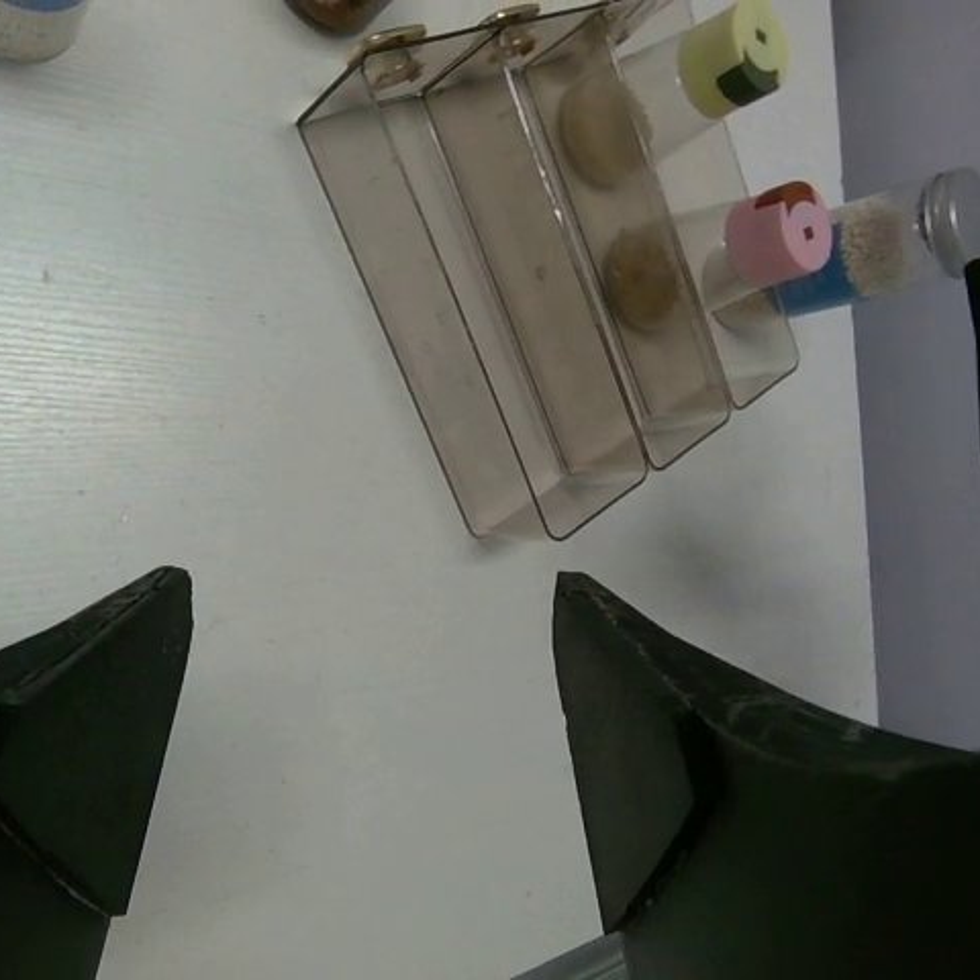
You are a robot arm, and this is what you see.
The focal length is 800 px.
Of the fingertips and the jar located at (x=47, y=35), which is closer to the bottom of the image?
the fingertips
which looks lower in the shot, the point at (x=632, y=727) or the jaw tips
the point at (x=632, y=727)
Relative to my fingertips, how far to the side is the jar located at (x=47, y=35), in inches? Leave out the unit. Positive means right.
-5.0
